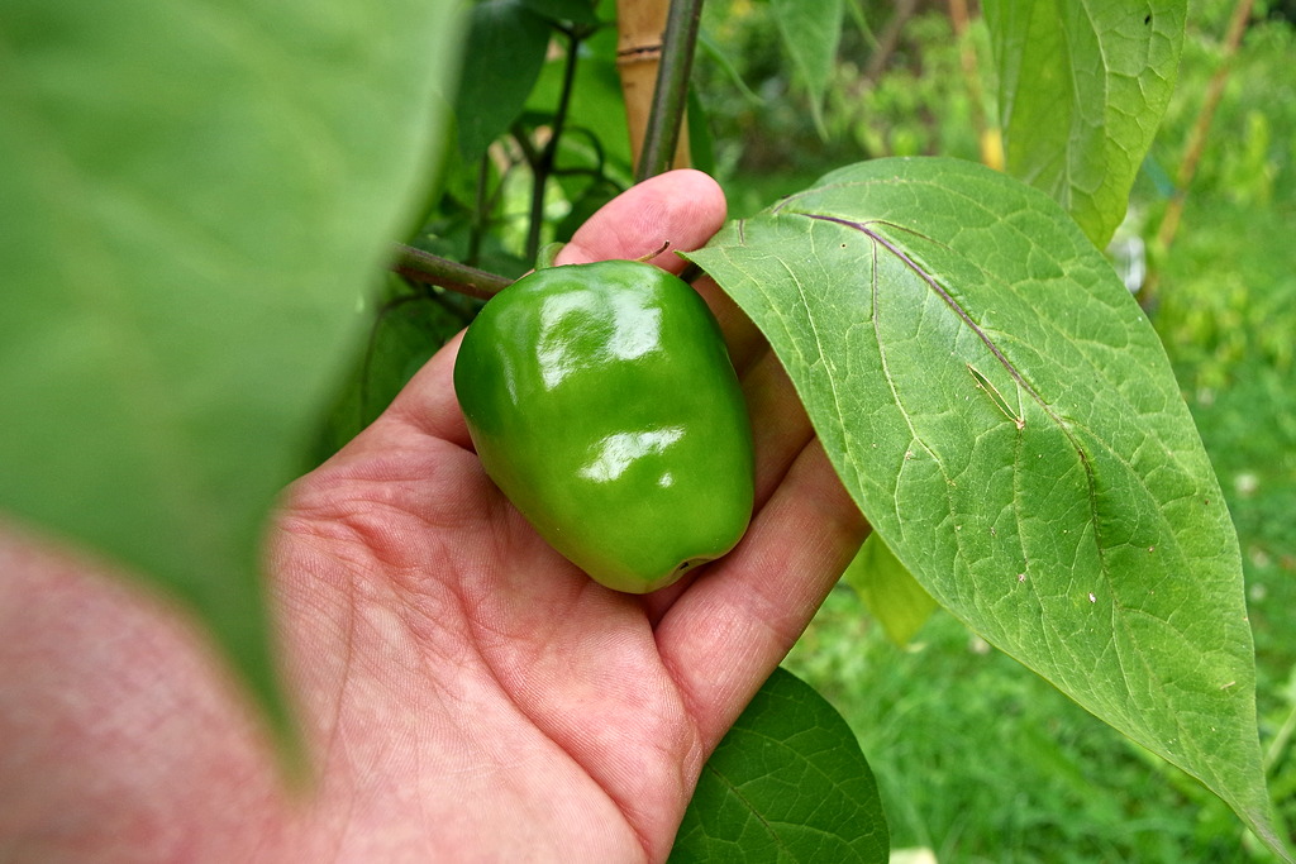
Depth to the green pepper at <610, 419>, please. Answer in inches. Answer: 10 inches
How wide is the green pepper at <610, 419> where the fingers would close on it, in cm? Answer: 5 centimeters
